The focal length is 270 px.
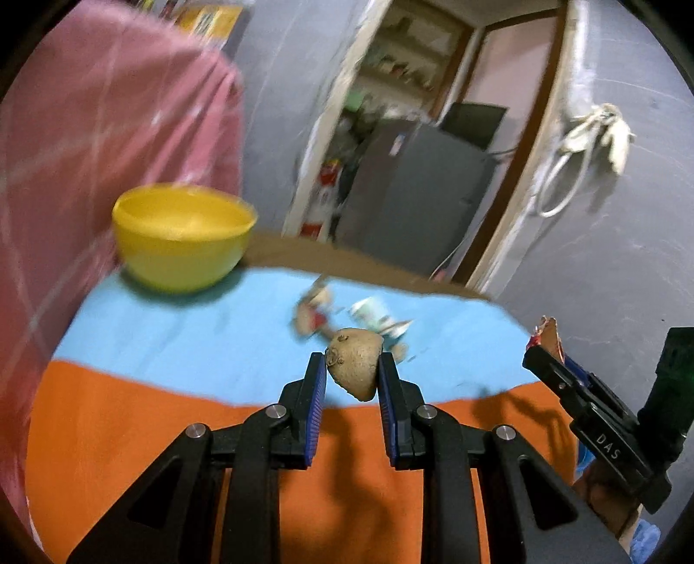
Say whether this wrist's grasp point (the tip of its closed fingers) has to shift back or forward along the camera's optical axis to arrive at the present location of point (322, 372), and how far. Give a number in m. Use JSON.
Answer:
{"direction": "back", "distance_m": 0.026}

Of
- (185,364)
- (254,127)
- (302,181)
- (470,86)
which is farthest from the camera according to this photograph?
(470,86)

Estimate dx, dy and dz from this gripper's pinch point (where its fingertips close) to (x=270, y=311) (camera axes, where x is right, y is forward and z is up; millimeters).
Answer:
(-70, 102, 18)

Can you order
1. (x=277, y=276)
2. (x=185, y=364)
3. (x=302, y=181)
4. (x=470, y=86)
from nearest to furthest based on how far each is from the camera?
1. (x=185, y=364)
2. (x=277, y=276)
3. (x=302, y=181)
4. (x=470, y=86)

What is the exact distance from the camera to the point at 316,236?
1.673 meters

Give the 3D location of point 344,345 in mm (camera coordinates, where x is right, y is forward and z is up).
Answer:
(-2, 119, -24)

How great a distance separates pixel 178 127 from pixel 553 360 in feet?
1.476

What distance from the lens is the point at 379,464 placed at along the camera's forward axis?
5.47 inches

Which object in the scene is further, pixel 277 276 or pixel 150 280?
pixel 277 276

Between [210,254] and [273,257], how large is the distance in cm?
11.9

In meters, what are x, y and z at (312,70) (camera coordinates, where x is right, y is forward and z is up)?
(-0.087, 0.476, 0.542)

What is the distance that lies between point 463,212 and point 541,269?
513 millimetres

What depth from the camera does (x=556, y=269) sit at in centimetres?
71.6

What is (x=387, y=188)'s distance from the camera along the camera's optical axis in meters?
1.064

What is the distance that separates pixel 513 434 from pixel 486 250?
99.2cm

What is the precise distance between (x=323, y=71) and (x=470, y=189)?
893mm

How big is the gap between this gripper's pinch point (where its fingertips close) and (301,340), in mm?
98

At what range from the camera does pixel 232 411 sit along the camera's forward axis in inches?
5.56

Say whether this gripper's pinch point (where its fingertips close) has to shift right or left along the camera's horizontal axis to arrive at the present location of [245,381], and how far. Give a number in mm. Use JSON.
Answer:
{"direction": "left", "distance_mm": 70}

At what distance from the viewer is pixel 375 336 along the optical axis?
127mm

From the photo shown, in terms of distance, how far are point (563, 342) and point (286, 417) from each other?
3.027ft

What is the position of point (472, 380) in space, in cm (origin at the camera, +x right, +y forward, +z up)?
(12.6, 24.1, -9.0)

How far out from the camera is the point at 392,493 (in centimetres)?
12.4

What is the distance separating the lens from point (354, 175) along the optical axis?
5.040 feet

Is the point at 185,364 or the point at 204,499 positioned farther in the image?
the point at 185,364

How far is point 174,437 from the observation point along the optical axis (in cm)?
11.1

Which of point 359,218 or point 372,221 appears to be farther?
point 359,218
